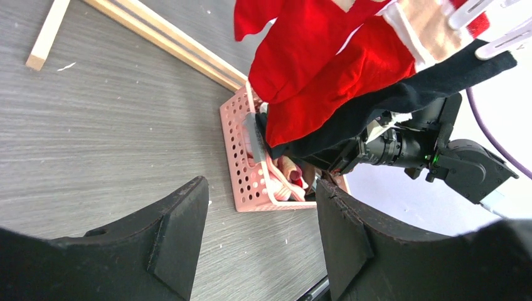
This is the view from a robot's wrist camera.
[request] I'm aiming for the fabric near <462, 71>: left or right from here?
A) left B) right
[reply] B)
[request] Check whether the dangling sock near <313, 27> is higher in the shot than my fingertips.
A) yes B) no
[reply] A)
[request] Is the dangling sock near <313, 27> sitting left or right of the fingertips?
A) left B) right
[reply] B)
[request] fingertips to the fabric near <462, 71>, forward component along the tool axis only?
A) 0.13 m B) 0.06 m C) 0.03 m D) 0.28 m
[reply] A)
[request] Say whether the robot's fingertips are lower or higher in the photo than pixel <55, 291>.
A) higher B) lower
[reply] A)
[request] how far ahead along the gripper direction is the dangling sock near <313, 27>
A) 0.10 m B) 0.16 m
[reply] B)
